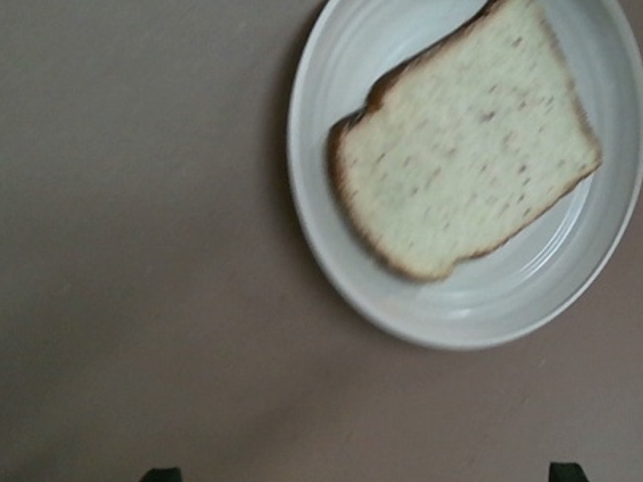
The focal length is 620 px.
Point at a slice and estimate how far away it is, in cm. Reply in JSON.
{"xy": [470, 139], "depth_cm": 29.8}
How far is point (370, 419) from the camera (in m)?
0.316
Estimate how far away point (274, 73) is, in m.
0.267
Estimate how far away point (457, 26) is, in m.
0.298
